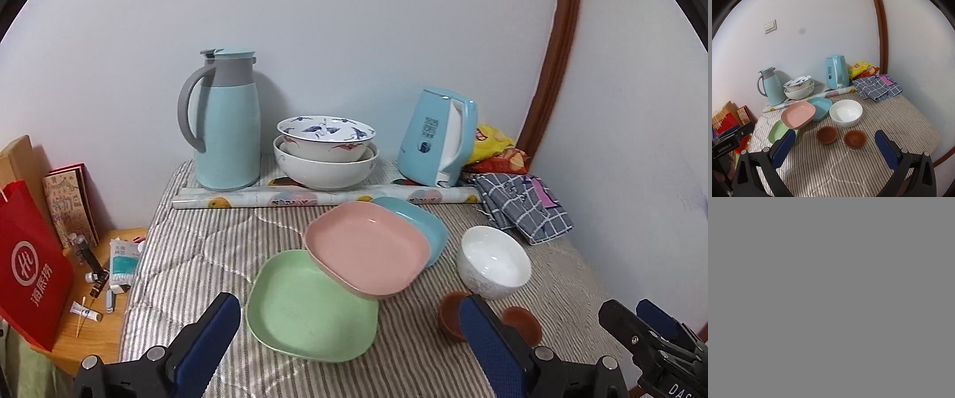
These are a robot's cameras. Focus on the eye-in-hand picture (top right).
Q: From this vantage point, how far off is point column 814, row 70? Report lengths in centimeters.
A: 60.8
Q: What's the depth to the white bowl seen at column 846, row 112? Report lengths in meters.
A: 0.384
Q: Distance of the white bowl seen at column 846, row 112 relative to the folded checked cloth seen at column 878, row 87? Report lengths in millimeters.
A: 254
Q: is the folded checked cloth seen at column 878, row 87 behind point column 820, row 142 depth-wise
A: Yes
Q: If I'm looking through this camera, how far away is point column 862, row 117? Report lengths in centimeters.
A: 37.9
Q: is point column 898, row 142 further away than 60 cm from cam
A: No
